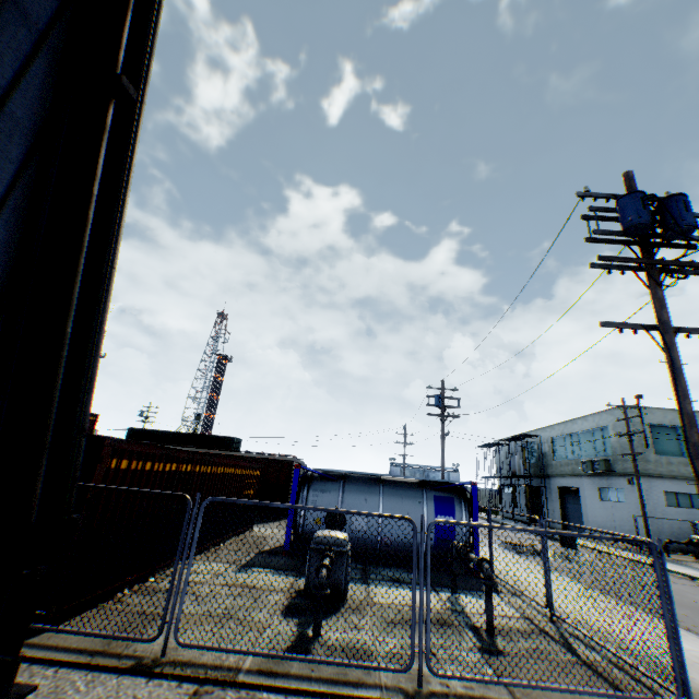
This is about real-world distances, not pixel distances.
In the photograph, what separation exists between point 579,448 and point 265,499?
93.3 ft

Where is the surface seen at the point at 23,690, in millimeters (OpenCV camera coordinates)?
(-3032, 3174, 3250)

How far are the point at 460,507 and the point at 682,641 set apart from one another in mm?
6146

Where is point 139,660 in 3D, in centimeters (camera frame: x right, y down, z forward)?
(-297, 440, 495)

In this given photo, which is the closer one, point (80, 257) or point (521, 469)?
point (80, 257)

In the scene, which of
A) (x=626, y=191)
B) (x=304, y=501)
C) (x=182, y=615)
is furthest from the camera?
(x=304, y=501)

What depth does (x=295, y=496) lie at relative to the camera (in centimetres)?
1295

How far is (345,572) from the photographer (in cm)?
827

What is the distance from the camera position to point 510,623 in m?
7.78

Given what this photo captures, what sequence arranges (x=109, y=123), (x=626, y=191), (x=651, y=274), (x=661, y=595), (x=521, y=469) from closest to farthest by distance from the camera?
(x=109, y=123), (x=661, y=595), (x=651, y=274), (x=626, y=191), (x=521, y=469)

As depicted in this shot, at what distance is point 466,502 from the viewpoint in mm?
12969

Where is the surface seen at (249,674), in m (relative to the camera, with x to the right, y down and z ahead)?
(-1.39, 4.52, 4.86)

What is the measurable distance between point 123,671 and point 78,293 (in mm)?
5076

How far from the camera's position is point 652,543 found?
5.71 meters

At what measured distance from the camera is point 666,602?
537 cm

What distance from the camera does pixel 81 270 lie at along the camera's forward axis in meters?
3.79

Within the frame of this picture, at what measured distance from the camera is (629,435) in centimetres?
2430

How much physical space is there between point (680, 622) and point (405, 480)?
845 centimetres

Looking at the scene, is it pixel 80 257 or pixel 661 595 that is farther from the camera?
pixel 661 595

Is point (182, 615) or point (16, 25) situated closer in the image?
point (16, 25)

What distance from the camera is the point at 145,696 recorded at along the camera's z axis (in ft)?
11.2

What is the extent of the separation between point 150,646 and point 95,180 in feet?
21.6

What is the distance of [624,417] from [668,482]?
597cm
